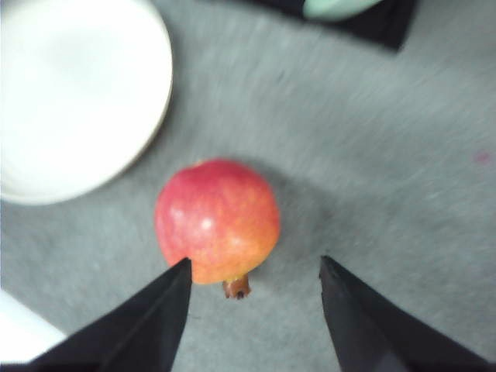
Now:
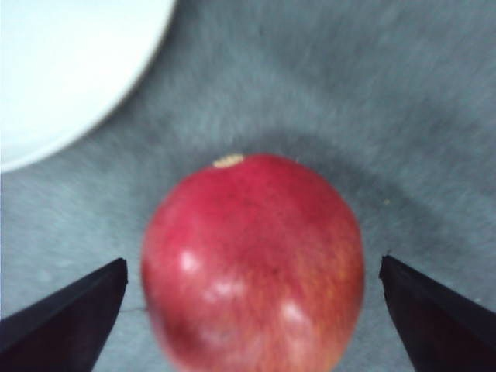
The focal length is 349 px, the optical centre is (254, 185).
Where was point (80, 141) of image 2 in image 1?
[120, 180]
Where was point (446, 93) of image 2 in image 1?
[327, 124]
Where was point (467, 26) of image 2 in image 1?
[333, 87]
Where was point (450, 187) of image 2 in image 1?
[340, 175]
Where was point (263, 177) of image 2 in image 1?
[213, 163]
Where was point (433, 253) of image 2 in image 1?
[337, 216]
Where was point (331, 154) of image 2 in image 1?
[267, 166]
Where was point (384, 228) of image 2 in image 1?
[305, 205]
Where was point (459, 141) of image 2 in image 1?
[340, 148]
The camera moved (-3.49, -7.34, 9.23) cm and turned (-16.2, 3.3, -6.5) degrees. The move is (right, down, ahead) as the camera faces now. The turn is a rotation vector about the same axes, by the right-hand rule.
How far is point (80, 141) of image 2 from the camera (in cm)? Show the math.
Match in image 1: (120, 180)
Lens distortion: small
With the camera's turn undone = (120, 180) rotated by (16.2, -3.3, 6.5) degrees = (96, 59)
Shift in y = 59 − 141 = -82 px
Pixels from centre = 59 − 185 = -126 px
Depth = (focal length × move down − pixels from centre × move ahead) / shift = (349 × (-7.34) − (-126) × 9.23) / (-82) = (-2561.66 − (-1162.98)) / (-82) = -1398.68 / (-82) = 17.1 cm
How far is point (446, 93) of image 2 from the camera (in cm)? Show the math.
Match in image 1: (327, 124)
Lens distortion: small
With the camera's turn undone = (327, 124) rotated by (16.2, -3.3, 6.5) degrees = (325, 24)
Shift in x = 325 − 446 = -121 px
Pixels from centre = 325 − 254 = 71 px
Depth = (focal length × move right − pixels from centre × move ahead) / shift = (349 × (-3.49) − 71 × 9.23) / (-121) = (-1218.01 − 655.33) / (-121) = -1873.34 / (-121) = 15.5 cm
